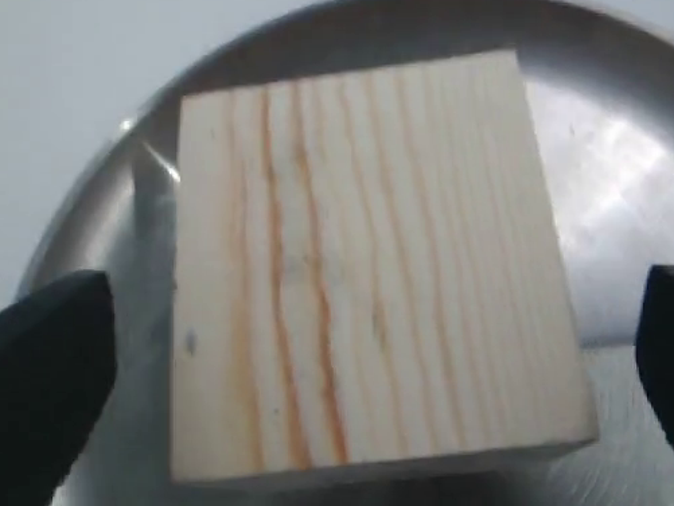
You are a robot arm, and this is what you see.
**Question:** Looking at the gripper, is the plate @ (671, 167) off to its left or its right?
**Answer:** right

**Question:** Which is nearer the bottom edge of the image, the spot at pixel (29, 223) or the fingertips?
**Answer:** the fingertips

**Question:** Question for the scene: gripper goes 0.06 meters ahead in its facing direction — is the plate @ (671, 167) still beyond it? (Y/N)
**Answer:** Y

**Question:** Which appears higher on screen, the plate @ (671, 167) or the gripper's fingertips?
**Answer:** the plate @ (671, 167)

